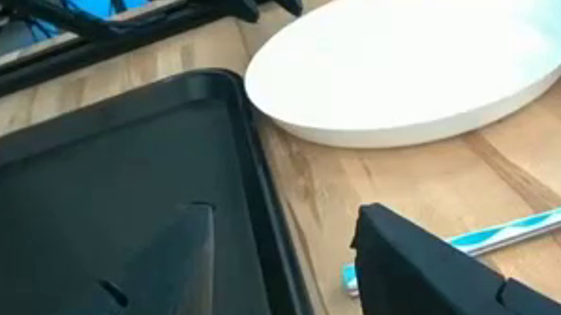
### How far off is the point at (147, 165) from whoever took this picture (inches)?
Maybe 18.9 in.

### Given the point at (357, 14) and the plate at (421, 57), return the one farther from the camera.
The point at (357, 14) is deeper.

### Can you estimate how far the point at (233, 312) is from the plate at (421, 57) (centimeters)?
Estimated: 27.7 cm.

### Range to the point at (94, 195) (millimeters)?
Somewhere near 469 mm.

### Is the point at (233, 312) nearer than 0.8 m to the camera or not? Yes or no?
yes

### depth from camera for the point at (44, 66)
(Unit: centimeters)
73.0 cm or so.

